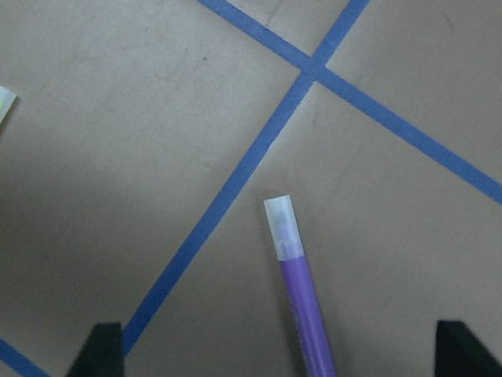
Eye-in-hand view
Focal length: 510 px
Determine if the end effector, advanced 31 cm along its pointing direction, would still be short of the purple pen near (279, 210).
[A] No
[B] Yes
[A]
